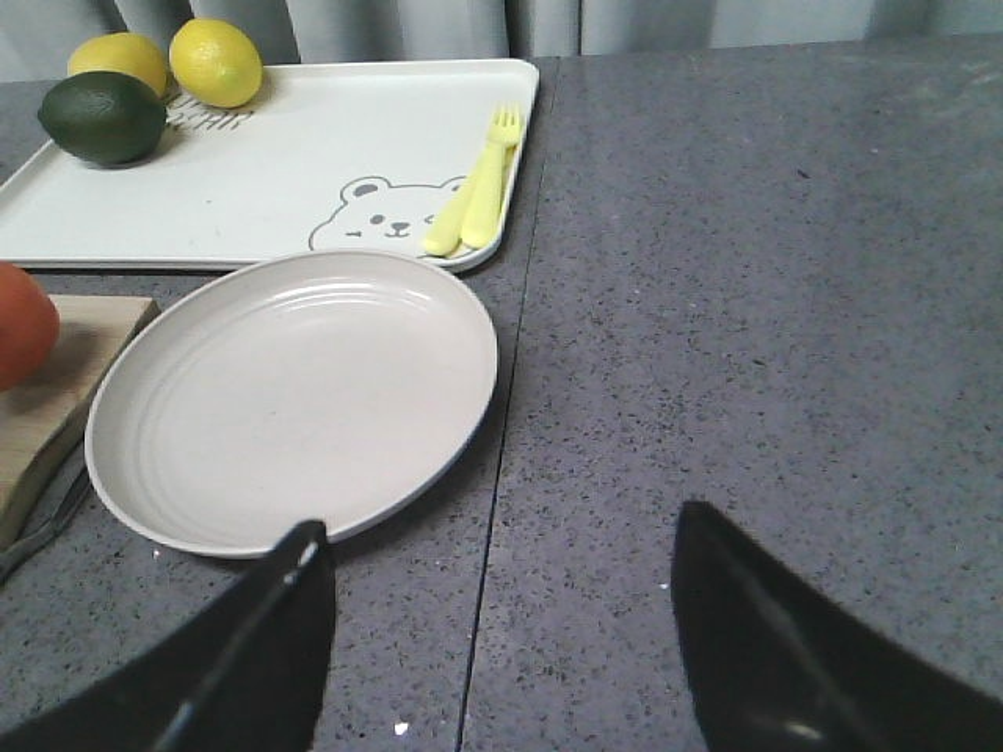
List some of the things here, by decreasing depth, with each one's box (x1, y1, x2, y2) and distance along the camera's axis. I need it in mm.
1. yellow lemon: [67, 31, 168, 97]; 618 mm
2. yellow lemon: [169, 19, 263, 108]; 595 mm
3. white bear tray: [0, 60, 539, 271]; 571 mm
4. dark green avocado: [38, 70, 166, 166]; 553 mm
5. yellow plastic fork: [461, 105, 523, 248]; 477 mm
6. yellow plastic utensil: [423, 158, 483, 257]; 474 mm
7. white oval plate: [85, 251, 497, 558]; 403 mm
8. wooden cutting board: [0, 295, 158, 550]; 393 mm
9. dark metal utensil: [0, 467, 91, 586]; 351 mm

